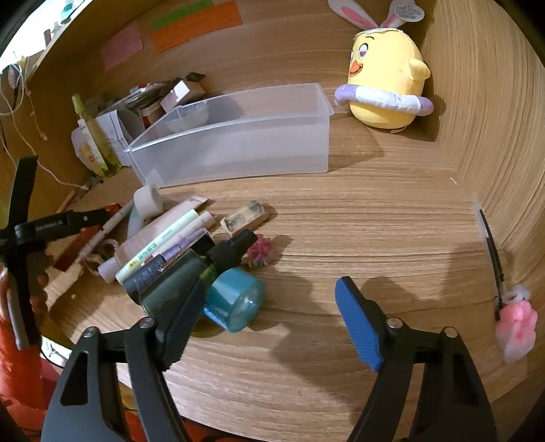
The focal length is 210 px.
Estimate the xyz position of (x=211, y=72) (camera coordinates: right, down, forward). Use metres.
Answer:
(-0.130, -0.320, 0.363)

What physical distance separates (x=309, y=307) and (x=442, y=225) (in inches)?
5.87

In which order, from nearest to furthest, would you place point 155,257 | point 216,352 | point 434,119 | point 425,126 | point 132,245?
point 216,352 < point 155,257 < point 132,245 < point 434,119 < point 425,126

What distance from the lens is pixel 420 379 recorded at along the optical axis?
80 millimetres

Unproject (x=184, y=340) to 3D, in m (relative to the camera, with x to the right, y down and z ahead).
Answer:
(-0.037, 0.050, 0.074)

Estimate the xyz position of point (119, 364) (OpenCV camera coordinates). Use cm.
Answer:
(-12.7, 11.9, 11.1)

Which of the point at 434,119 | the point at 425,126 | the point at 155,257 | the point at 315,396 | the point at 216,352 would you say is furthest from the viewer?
the point at 425,126

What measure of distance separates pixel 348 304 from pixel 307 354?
0.05 meters

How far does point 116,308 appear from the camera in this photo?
0.15 metres

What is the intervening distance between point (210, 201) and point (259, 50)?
0.33 metres

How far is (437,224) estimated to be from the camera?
0.16m

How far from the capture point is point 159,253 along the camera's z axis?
0.17 metres

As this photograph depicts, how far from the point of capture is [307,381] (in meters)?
0.10

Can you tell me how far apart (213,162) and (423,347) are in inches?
9.83

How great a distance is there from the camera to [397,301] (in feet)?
0.40

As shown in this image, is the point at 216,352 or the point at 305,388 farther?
the point at 216,352

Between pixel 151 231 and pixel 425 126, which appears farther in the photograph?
pixel 425 126

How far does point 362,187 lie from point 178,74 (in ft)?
1.49

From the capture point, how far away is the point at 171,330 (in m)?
0.07

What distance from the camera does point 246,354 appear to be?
0.12m

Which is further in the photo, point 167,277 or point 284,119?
point 284,119

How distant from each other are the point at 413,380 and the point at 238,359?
0.12 meters

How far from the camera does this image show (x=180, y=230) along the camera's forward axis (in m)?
0.19
